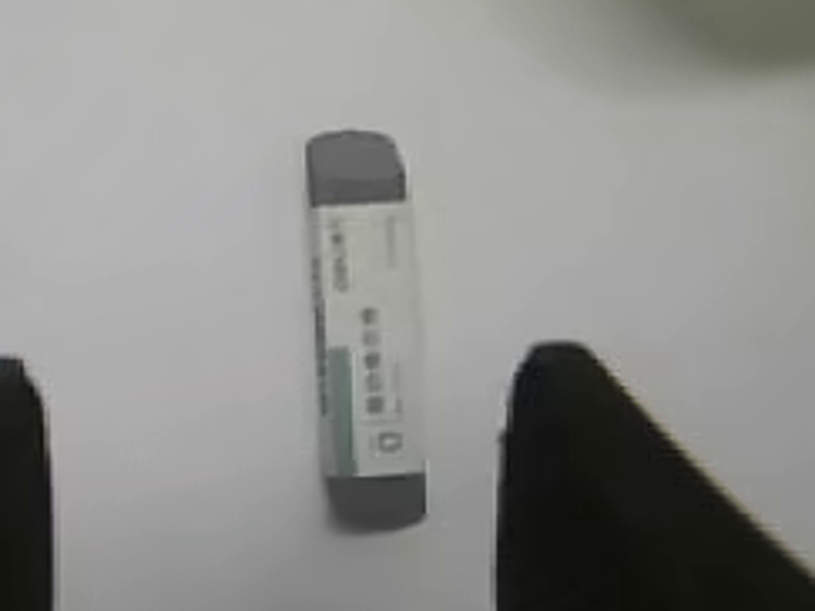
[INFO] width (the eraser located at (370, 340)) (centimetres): 1.6
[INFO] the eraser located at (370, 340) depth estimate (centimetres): 26.5
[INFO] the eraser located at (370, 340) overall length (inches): 2.5
